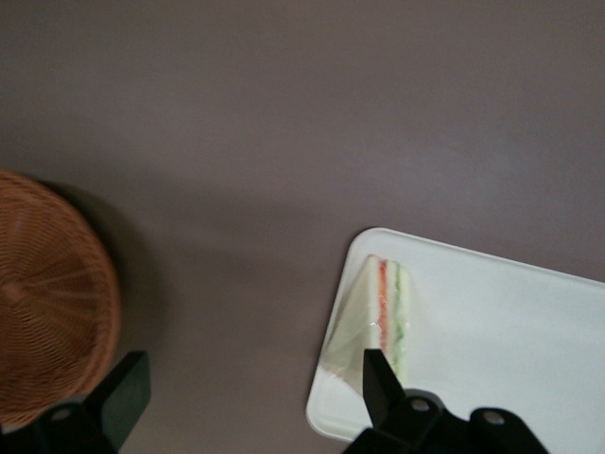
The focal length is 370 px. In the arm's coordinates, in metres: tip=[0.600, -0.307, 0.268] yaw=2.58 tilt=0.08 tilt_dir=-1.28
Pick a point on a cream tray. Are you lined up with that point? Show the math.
Cream tray: at (492, 322)
Going straight down, the gripper lands at: (306, 251)
Gap right in the picture ≈ 0.212 m
Gap up in the picture ≈ -0.084 m
Picture right, in the arm's axes = (cos(yaw), sin(yaw)) = (cos(2.58), sin(2.58)) = (-0.846, 0.533)
Picture up, in the arm's axes = (-sin(yaw), cos(yaw)) = (-0.533, -0.846)
Move = gap right × picture right + gap up × picture up = 0.212 × (-0.846, 0.533) + (-0.084) × (-0.533, -0.846) = (-0.135, 0.184) m
New position = tip + move = (0.600, -0.307) + (-0.135, 0.184) = (0.465, -0.123) m
Length of the move = √((-0.135)² + 0.184²) = 0.228 m
Lined up (within 0.02 m)? 0.228 ≥ 0.02, so no
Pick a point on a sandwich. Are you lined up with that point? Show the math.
Sandwich: at (379, 309)
Going straight down, the gripper lands at: (306, 251)
Gap right in the picture ≈ 0.083 m
Gap up in the picture ≈ -0.068 m
Picture right, in the arm's axes = (cos(yaw), sin(yaw)) = (cos(2.58), sin(2.58)) = (-0.846, 0.533)
Picture up, in the arm's axes = (-sin(yaw), cos(yaw)) = (-0.533, -0.846)
Move = gap right × picture right + gap up × picture up = 0.083 × (-0.846, 0.533) + (-0.068) × (-0.533, -0.846) = (-0.034, 0.102) m
New position = tip + move = (0.600, -0.307) + (-0.034, 0.102) = (0.566, -0.205) m
Length of the move = √((-0.034)² + 0.102²) = 0.108 m
Lined up (within 0.02 m)? 0.108 ≥ 0.02, so no
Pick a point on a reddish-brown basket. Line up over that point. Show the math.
Reddish-brown basket: at (47, 302)
Going straight down, the gripper lands at: (306, 251)
Gap right in the picture ≈ -0.310 m
Gap up in the picture ≈ -0.059 m
Picture right, in the arm's axes = (cos(yaw), sin(yaw)) = (cos(2.58), sin(2.58)) = (-0.846, 0.533)
Picture up, in the arm's axes = (-sin(yaw), cos(yaw)) = (-0.533, -0.846)
Move = gap right × picture right + gap up × picture up = -0.310 × (-0.846, 0.533) + (-0.059) × (-0.533, -0.846) = (0.294, -0.115) m
New position = tip + move = (0.600, -0.307) + (0.294, -0.115) = (0.894, -0.422) m
Length of the move = √(0.294² + (-0.115)²) = 0.316 m
Already lined up (within 0.02 m)? 0.316 ≥ 0.02, so no
